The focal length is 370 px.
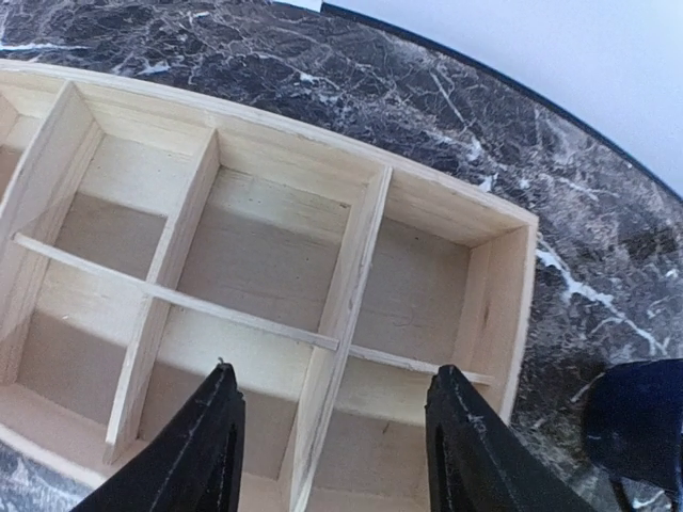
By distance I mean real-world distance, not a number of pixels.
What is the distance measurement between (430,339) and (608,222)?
0.645 feet

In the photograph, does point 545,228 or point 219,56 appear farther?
point 545,228

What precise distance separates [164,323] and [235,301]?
3.7cm

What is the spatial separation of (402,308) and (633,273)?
8.84 inches

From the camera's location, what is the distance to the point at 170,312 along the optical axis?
0.165 m

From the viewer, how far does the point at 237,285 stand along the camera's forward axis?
0.175 meters

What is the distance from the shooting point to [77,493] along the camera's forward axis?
0.132 meters

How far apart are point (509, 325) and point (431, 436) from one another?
0.295ft

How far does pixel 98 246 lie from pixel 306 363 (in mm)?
122

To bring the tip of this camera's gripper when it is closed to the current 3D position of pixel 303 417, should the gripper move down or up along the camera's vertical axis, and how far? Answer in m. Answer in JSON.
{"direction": "down", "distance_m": 0.040}

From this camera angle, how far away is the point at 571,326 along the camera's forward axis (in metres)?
0.211

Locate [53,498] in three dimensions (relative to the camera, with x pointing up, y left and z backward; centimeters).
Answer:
(-13.1, 15.0, -12.8)

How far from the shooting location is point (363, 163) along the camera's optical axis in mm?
148

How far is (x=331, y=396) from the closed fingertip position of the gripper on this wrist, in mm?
45

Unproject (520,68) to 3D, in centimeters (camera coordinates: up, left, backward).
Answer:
(15.9, -16.0, -25.2)

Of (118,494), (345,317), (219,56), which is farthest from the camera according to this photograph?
(219,56)

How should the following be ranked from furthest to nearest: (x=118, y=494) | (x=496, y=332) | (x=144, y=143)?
(x=144, y=143) → (x=496, y=332) → (x=118, y=494)

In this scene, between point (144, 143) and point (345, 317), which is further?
point (144, 143)

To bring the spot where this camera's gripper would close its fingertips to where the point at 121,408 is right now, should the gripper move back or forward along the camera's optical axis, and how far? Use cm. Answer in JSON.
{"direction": "forward", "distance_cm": 3.5}

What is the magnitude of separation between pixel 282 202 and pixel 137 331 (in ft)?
0.322

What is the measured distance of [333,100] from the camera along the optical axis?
20.8cm

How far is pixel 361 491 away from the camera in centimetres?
16.4

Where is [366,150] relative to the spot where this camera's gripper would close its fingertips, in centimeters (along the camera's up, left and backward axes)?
(7.3, -1.3, -6.4)

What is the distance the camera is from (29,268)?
0.136 meters

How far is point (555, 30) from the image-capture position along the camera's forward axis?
0.673 ft

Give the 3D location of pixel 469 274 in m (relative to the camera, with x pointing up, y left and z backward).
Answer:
(-0.010, -0.079, -0.198)

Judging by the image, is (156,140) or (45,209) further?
(156,140)
